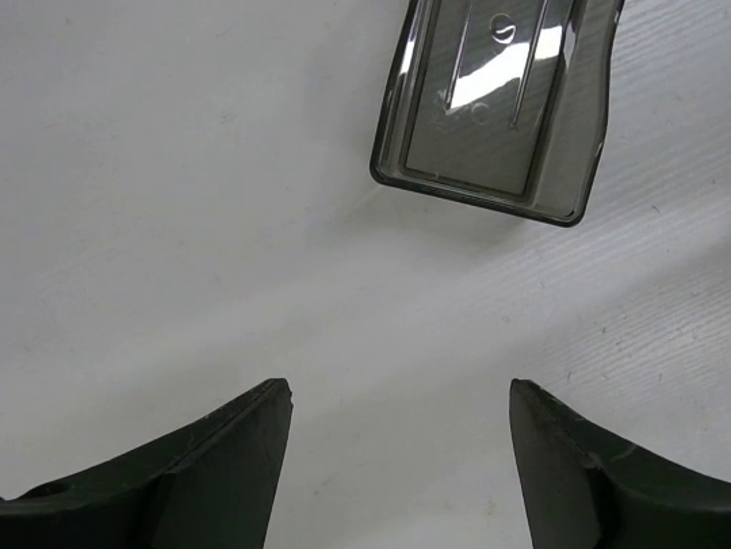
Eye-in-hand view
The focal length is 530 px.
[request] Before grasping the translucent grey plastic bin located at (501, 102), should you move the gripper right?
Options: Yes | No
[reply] Yes
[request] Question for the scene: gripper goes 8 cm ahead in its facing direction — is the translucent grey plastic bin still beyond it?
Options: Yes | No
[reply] Yes
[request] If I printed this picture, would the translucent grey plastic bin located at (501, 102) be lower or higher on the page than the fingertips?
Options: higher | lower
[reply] higher
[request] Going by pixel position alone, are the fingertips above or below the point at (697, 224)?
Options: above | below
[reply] below
